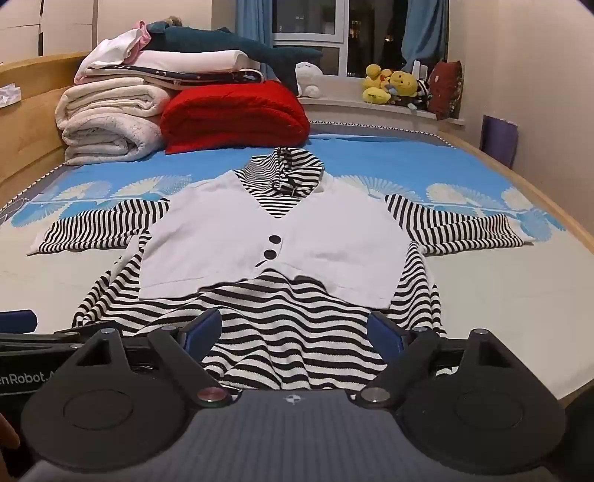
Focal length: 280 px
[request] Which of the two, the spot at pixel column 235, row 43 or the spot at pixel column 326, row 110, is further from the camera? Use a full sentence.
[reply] As for the spot at pixel column 235, row 43 and the spot at pixel column 326, row 110, the farther away is the spot at pixel column 326, row 110.
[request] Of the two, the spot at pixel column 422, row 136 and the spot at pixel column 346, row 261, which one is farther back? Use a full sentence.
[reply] Out of the spot at pixel column 422, row 136 and the spot at pixel column 346, row 261, the one further from the camera is the spot at pixel column 422, row 136.
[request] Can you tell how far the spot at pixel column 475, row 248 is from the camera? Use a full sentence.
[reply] Seen from the camera, the spot at pixel column 475, row 248 lies at a depth of 491 mm.
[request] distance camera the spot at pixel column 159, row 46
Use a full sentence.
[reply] From the look of it, the spot at pixel column 159, row 46 is 901 mm from the camera.
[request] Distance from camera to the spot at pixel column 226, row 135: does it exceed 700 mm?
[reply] Yes.
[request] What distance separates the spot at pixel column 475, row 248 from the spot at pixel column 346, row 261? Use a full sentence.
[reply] The spot at pixel column 475, row 248 and the spot at pixel column 346, row 261 are 295 mm apart.
